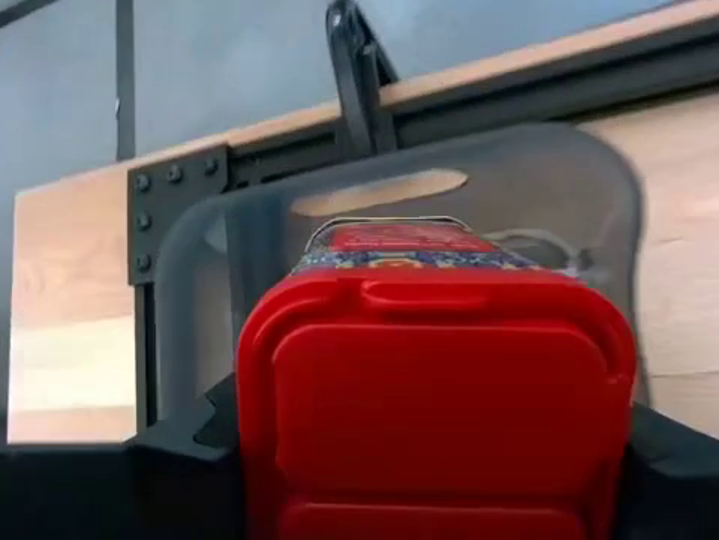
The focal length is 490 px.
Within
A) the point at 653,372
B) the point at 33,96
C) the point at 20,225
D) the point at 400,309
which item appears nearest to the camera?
the point at 400,309

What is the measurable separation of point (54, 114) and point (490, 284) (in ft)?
6.521

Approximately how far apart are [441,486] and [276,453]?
0.023 m

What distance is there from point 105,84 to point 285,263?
66.17 inches

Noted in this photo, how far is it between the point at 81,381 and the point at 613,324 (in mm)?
293

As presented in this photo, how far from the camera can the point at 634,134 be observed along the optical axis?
19.1cm

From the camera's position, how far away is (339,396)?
6.2cm

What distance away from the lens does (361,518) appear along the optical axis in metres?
0.066

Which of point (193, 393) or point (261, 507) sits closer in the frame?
point (261, 507)

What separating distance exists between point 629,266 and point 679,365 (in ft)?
0.127

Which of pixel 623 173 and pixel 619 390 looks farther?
pixel 623 173

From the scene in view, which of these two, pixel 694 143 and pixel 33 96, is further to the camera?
pixel 33 96

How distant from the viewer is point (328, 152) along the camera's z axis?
21.4 cm

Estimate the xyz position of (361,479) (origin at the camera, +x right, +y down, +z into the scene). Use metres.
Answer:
(0.000, 0.028, 0.065)

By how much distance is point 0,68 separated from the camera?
1.799 meters

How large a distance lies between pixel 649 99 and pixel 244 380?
0.641 ft

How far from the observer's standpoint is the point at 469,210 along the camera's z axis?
0.201 m

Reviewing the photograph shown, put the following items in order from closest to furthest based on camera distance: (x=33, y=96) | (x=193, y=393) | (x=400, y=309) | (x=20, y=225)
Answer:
(x=400, y=309) < (x=193, y=393) < (x=20, y=225) < (x=33, y=96)

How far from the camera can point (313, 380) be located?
62mm

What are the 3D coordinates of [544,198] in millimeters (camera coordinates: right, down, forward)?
(72, -28, 192)

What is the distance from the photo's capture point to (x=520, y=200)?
7.66 inches

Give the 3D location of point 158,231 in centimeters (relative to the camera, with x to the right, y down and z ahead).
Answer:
(-10.0, -1.9, 23.7)

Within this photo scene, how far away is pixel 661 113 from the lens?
0.619 feet
